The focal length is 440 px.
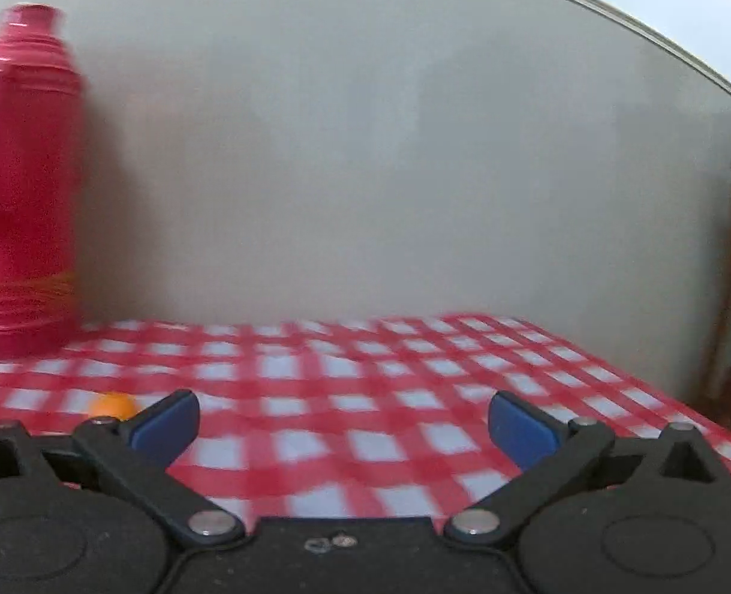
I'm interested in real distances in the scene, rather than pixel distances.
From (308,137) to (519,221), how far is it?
0.325 meters

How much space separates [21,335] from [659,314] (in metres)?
1.028

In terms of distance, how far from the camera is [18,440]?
0.220ft

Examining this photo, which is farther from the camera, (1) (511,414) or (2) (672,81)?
(2) (672,81)

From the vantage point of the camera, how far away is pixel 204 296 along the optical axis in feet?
1.710

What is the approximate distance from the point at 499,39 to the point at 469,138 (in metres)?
0.168

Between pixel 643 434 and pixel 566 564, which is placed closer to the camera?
pixel 566 564

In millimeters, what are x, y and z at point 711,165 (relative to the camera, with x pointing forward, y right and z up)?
(744, 781, 288)

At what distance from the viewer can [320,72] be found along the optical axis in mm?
499

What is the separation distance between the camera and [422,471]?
271 millimetres

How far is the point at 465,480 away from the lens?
26.2cm

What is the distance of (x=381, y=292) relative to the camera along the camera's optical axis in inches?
23.05

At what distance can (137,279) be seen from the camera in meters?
0.492

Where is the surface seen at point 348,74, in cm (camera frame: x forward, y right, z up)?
(50.8, -2.0, 27.8)

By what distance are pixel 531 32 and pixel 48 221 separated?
68.6cm

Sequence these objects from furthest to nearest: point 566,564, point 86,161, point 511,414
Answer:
point 86,161, point 511,414, point 566,564

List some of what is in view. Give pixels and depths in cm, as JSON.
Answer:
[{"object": "orange fruit", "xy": [111, 405], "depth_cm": 24.4}]

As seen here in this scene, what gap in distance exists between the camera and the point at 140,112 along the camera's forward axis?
17.67 inches
